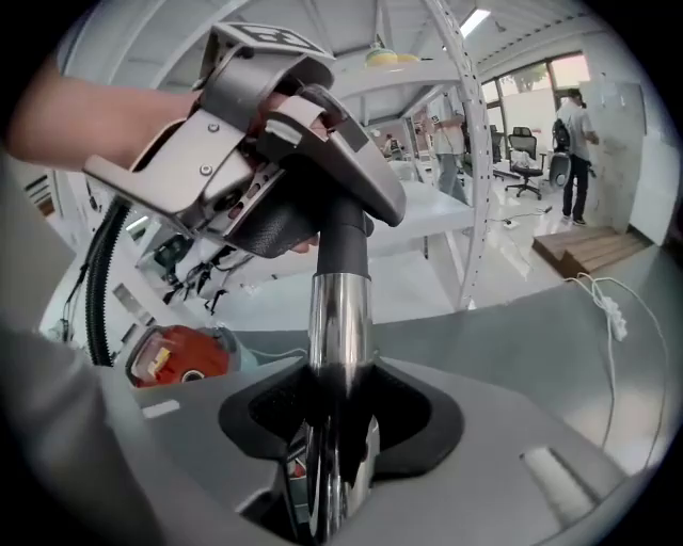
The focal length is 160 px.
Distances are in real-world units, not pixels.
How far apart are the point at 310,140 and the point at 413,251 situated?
1.184 m

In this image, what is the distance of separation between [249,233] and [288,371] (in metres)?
0.092

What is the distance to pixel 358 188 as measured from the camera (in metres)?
0.092

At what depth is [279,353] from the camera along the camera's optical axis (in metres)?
0.635

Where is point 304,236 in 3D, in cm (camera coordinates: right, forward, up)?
(-2.9, 12.1, 3.1)

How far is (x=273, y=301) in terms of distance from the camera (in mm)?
1204

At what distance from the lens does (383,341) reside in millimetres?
552

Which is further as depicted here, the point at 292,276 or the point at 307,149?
the point at 292,276

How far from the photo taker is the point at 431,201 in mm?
465

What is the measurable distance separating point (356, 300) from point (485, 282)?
1.259 meters

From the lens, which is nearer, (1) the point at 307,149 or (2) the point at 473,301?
(1) the point at 307,149

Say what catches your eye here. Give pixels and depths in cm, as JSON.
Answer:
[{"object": "black handle", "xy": [344, 230], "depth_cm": 9.3}]

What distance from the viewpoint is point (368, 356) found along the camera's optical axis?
9.1cm

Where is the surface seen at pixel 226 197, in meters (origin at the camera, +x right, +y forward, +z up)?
(-0.056, 0.063, 0.038)

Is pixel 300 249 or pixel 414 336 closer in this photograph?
pixel 300 249

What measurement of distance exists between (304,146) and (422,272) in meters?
0.988

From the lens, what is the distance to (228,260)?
0.602m

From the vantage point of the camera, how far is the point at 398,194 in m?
0.104
